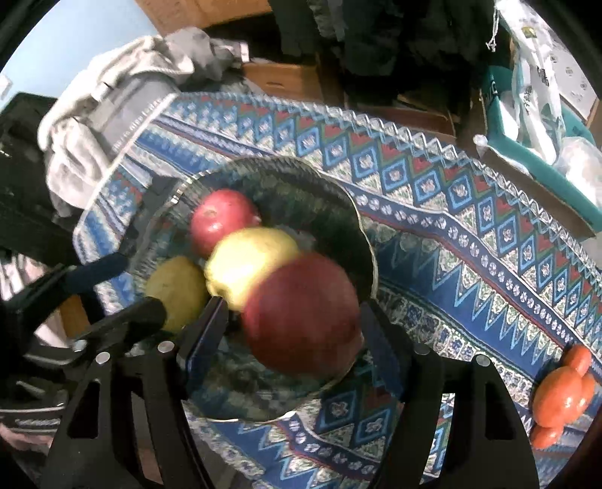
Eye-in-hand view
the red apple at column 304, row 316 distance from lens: 0.11 m
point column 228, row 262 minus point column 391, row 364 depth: 0.09 m
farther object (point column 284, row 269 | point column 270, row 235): point column 270, row 235
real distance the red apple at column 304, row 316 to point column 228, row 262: 0.08 m
